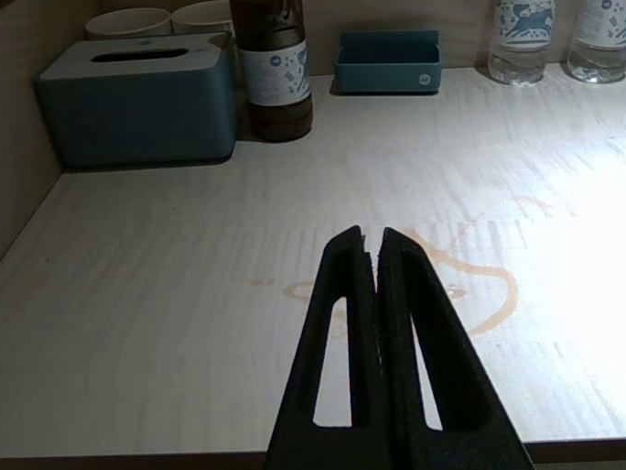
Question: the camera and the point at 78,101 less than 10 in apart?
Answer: no

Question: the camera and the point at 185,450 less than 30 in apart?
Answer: yes

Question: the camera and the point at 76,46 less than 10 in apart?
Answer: no

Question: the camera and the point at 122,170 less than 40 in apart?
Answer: yes

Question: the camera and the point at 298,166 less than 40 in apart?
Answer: yes

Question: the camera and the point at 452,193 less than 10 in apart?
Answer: no

